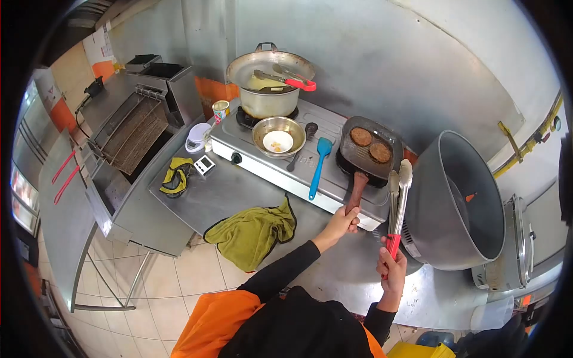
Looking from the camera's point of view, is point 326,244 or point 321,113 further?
point 321,113

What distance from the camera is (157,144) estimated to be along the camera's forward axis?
2.404 feet

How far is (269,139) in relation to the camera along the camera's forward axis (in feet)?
2.029

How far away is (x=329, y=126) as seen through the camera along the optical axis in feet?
2.246

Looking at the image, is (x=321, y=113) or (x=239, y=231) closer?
(x=239, y=231)

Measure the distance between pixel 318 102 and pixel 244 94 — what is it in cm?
40.1

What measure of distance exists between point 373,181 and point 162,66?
998mm

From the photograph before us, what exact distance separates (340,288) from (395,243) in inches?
10.72

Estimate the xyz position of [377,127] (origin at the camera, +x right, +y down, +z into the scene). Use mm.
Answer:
(323, -202, 630)

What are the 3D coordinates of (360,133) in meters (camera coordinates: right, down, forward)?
(0.245, -0.168, 0.621)

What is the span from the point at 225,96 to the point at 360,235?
99.2 centimetres

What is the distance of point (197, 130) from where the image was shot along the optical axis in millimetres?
703

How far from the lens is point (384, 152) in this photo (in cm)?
58.9

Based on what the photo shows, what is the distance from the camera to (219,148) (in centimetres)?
65.8

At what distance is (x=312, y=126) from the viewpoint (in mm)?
645

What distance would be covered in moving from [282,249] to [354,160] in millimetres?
370

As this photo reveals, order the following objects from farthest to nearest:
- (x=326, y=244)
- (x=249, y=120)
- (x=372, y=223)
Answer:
(x=249, y=120) → (x=372, y=223) → (x=326, y=244)

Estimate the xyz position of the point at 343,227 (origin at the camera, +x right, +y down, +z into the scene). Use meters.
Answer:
(0.116, 0.110, 0.404)

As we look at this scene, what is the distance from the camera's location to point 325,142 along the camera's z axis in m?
0.647

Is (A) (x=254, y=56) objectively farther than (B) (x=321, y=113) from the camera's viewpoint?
No

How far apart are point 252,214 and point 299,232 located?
175mm

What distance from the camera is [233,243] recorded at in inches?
21.24

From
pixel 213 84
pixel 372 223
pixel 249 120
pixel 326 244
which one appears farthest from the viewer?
pixel 213 84
